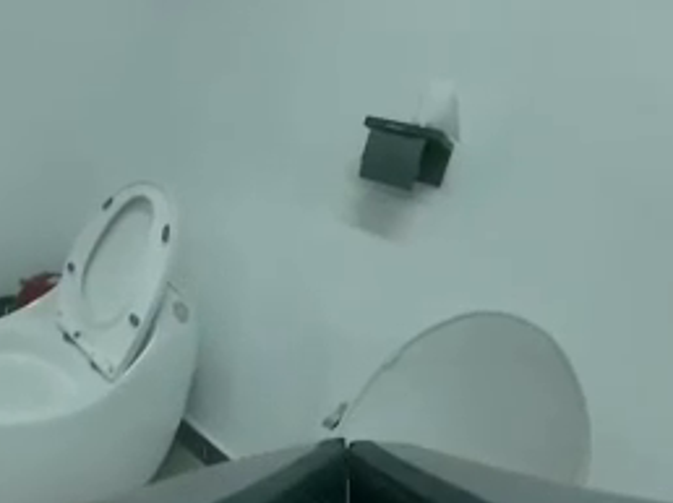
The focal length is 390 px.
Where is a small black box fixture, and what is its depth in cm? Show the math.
Location: (405, 155)
Endpoints: (366, 149), (448, 164)
Span in pixels = √((448 − 366)² + (164 − 149)²) = 83 px
True span ≈ 18.1 cm
Distance = focal length × true span ÷ span in pixels = 390 × 18.1 ÷ 83 = 85.0 cm
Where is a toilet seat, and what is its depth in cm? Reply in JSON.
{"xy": [116, 274], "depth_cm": 85.8}
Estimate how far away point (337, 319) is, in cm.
96.7
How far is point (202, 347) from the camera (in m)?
1.19
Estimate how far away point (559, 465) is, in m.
0.46
